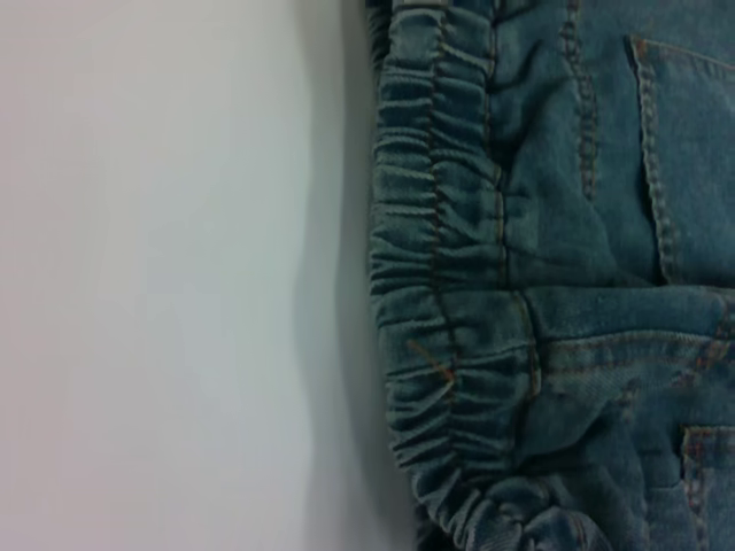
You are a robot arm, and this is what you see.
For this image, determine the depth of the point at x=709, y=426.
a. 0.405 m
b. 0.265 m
b.
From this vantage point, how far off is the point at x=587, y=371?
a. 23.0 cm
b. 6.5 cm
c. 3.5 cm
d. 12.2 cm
a.
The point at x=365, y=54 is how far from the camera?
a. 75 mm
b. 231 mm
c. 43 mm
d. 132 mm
b.
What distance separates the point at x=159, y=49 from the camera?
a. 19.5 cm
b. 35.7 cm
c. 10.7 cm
a.
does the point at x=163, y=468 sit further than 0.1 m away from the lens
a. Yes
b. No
a.
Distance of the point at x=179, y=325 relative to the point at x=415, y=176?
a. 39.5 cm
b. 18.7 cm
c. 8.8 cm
c.
